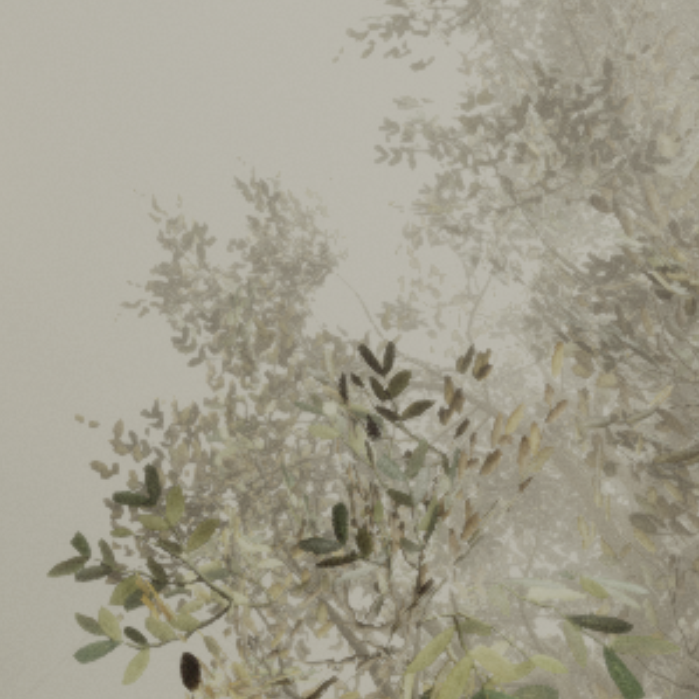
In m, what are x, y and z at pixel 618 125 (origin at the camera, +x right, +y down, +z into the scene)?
(2.15, -1.81, 5.73)

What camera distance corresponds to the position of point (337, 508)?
2842mm

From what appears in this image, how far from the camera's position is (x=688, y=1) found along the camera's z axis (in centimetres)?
1017

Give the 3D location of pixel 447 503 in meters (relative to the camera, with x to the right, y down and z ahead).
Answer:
(0.42, 0.62, 3.20)

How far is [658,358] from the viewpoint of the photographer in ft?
15.9

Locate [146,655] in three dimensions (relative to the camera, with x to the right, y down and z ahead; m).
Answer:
(-0.91, 1.35, 3.56)

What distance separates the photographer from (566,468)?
894cm

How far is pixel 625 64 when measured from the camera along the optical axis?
6709 mm

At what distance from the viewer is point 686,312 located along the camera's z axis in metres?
4.12

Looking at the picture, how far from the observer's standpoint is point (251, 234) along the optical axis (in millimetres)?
11685

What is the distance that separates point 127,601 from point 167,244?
232 inches

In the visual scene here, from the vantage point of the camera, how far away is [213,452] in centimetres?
769

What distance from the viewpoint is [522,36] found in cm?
1090
